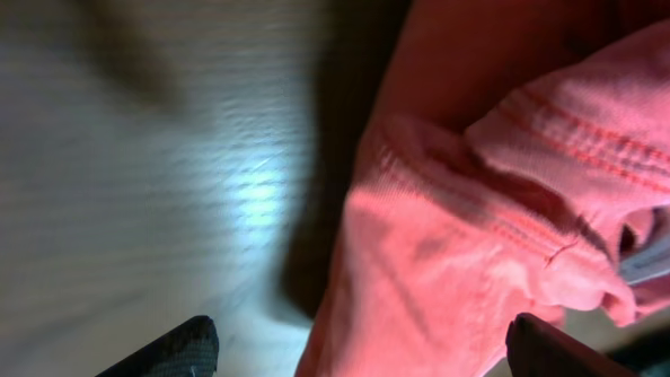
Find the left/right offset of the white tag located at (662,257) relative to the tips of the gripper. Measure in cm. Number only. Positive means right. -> 11.9
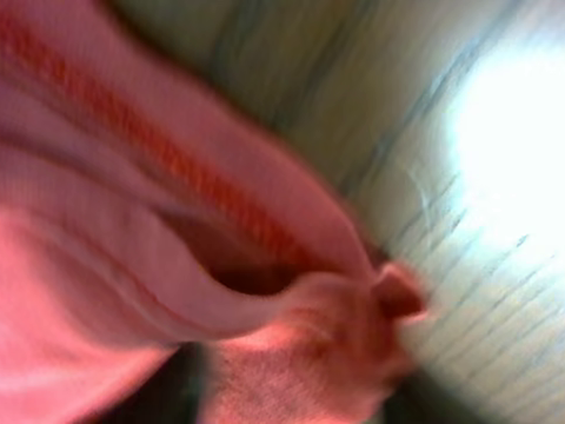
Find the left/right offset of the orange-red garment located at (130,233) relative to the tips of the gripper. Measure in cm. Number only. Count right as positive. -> -3.1
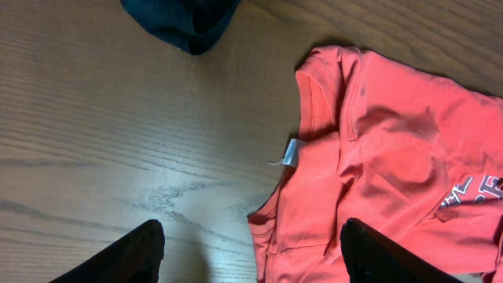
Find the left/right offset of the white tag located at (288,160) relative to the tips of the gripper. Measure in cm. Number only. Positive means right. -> 4.1
